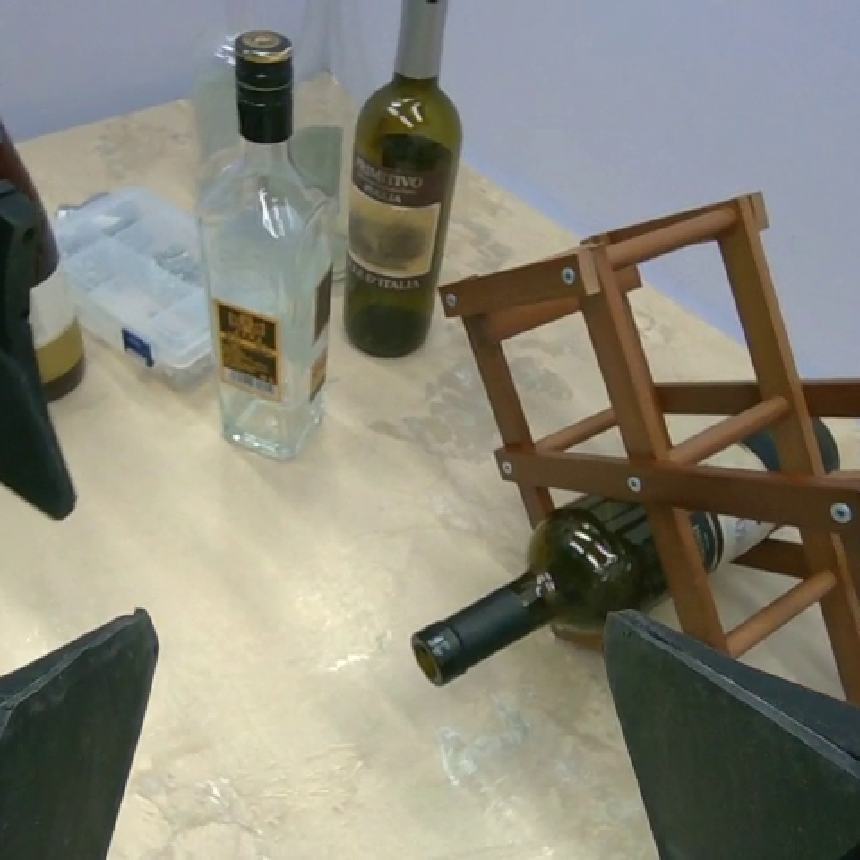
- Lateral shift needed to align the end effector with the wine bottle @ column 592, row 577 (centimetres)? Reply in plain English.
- The lateral offset of the wine bottle @ column 592, row 577 from the gripper fingertips is 10.9 cm to the right.
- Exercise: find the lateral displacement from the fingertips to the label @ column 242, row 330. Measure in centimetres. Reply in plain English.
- The arm's lateral step to align the jaws with the label @ column 242, row 330 is 8.5 cm to the left.
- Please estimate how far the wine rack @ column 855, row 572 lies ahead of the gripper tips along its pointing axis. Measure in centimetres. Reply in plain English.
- The fingertips would come level with the wine rack @ column 855, row 572 after a forward move of 9.8 cm.
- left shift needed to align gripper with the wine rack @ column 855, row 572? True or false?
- false
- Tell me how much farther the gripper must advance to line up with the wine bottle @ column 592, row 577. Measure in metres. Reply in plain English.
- In the pointing direction, the distance still to close between the jaws and the wine bottle @ column 592, row 577 is 0.167 m.
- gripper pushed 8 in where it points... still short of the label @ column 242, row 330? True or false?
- true
